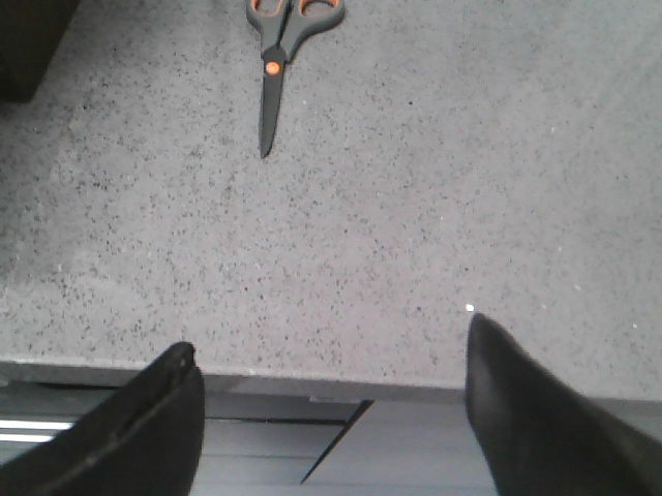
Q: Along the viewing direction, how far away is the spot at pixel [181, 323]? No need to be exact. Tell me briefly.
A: The spot at pixel [181, 323] lies at roughly 28 cm from the camera.
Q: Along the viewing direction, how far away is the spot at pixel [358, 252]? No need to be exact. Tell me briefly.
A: The spot at pixel [358, 252] lies at roughly 32 cm from the camera.
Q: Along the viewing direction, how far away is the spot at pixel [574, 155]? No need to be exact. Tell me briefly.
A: The spot at pixel [574, 155] lies at roughly 39 cm from the camera.
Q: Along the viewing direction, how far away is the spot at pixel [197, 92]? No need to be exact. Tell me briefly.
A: The spot at pixel [197, 92] lies at roughly 37 cm from the camera.
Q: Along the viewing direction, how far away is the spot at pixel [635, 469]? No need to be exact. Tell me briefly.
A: The spot at pixel [635, 469] lies at roughly 6 cm from the camera.
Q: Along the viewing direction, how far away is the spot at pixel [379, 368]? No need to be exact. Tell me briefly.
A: The spot at pixel [379, 368] lies at roughly 28 cm from the camera.
